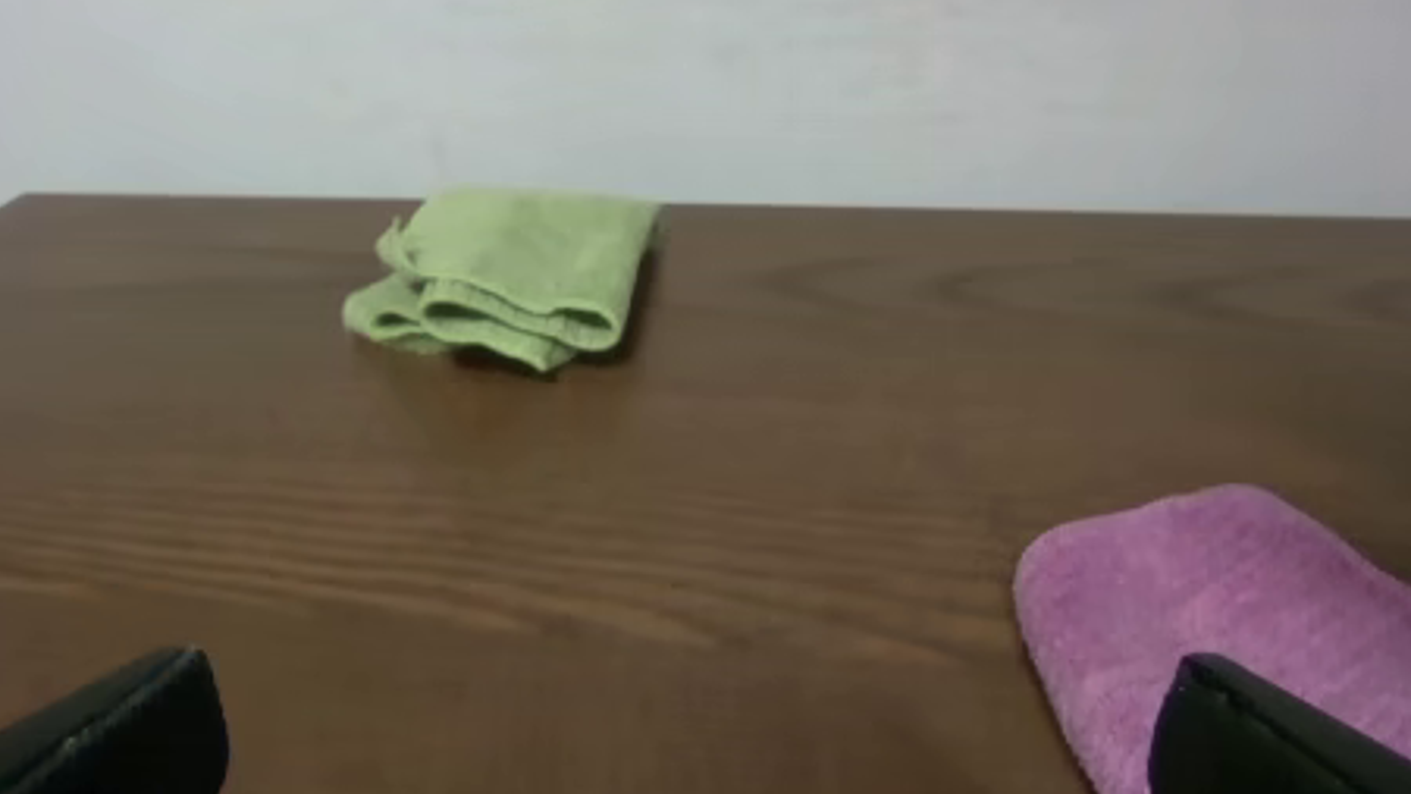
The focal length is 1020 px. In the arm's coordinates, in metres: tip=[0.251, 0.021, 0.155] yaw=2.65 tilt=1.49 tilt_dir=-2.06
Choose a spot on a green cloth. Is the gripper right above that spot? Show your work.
Green cloth: at (515, 262)
Spot straight below the gripper: below the picture
Error right in the picture ≈ -0.081 m
Error up in the picture ≈ 0.372 m
Picture right, in the arm's axes = (cos(yaw), sin(yaw)) = (cos(2.65), sin(2.65)) = (-0.882, 0.472)
Picture up, in the arm's axes = (-sin(yaw), cos(yaw)) = (-0.472, -0.882)
Move = error right × picture right + error up × picture up = -0.081 × (-0.882, 0.472) + 0.372 × (-0.472, -0.882) = (-0.104, -0.366) m
Goal = tip + move = (0.251, 0.021) + (-0.104, -0.366) = (0.147, -0.345) m
Length of the move = √((-0.104)² + (-0.366)²) = 0.380 m
Lined up (within 0.02 m)? 0.380 ≥ 0.02, so no
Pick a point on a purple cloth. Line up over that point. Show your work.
Purple cloth: at (1211, 569)
Spot straight below the gripper: below the picture
Error right in the picture ≈ 0.169 m
Error up in the picture ≈ 0.181 m
Picture right, in the arm's axes = (cos(yaw), sin(yaw)) = (cos(2.65), sin(2.65)) = (-0.882, 0.472)
Picture up, in the arm's axes = (-sin(yaw), cos(yaw)) = (-0.472, -0.882)
Move = error right × picture right + error up × picture up = 0.169 × (-0.882, 0.472) + 0.181 × (-0.472, -0.882) = (-0.234, -0.080) m
Goal = tip + move = (0.251, 0.021) + (-0.234, -0.080) = (0.017, -0.059) m
Length of the move = √((-0.234)² + (-0.080)²) = 0.247 m
Lined up before the move (within 0.02 m)? 0.247 ≥ 0.02, so no
